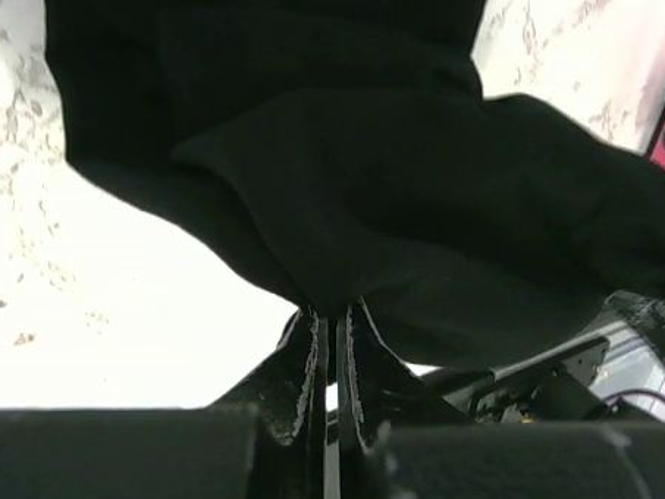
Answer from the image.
Measured in 3D, the distance from the surface at (x=562, y=184) to the surface at (x=423, y=2) is 5.5 inches.
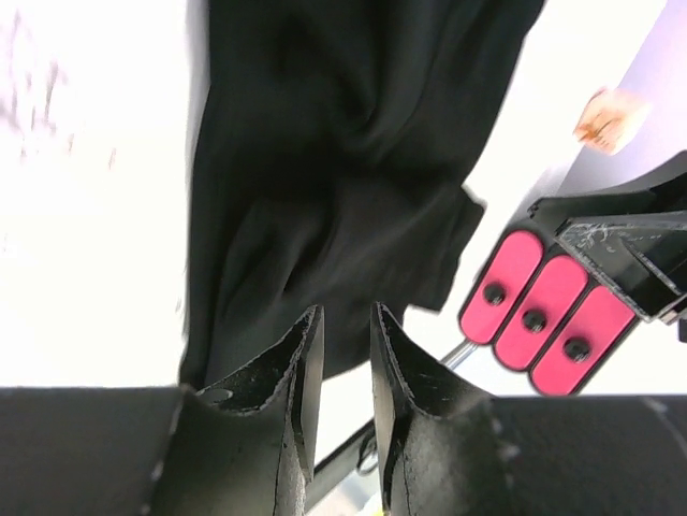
Measured in 3D, the distance from the surface at (x=57, y=29) to the surface at (x=396, y=99) is 4.6 inches.
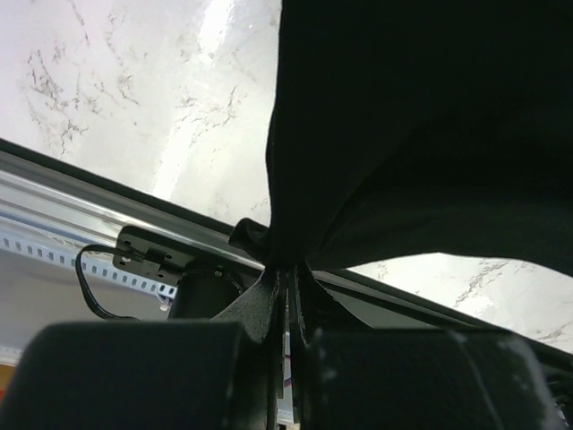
Measured in 3D, the distance from the surface at (x=192, y=53) to the surface at (x=182, y=275) is 8.7 inches.
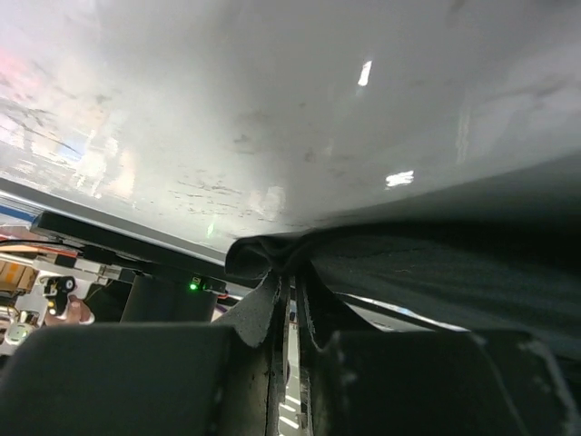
Measured in 3D, the distance from the surface at (x=353, y=256) to the surface at (x=236, y=312) is 1.5 inches.
